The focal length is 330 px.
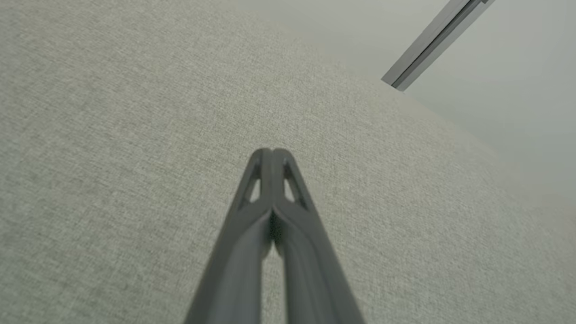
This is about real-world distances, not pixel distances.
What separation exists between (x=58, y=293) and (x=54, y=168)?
0.060 meters

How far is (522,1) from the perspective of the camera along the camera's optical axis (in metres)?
0.585

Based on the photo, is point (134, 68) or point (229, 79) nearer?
point (134, 68)

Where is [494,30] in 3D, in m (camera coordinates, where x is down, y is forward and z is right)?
(-0.257, 0.630, 0.405)

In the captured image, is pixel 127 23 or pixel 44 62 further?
pixel 127 23

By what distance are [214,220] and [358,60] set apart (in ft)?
2.033

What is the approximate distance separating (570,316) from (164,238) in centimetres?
33.1

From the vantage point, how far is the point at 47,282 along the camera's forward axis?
132mm

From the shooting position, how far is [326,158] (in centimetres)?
25.3

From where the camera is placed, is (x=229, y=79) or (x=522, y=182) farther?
(x=522, y=182)

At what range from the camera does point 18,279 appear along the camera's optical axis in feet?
0.419

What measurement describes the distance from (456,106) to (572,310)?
0.552 meters

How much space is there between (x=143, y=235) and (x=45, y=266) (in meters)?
0.040

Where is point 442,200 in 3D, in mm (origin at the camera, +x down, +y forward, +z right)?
(33, 292, 134)

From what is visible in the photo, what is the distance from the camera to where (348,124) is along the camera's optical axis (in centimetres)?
29.8

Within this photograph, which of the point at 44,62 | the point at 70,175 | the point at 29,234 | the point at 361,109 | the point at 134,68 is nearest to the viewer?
the point at 29,234

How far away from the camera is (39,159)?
0.156m

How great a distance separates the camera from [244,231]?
0.240 feet

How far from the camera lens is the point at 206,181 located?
0.631ft

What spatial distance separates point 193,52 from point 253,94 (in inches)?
2.34

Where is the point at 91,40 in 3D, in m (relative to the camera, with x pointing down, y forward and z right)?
(-0.084, 0.217, -0.136)

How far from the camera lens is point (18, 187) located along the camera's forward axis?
145 mm

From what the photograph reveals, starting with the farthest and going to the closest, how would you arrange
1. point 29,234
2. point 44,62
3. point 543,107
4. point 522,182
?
point 543,107 > point 522,182 > point 44,62 > point 29,234
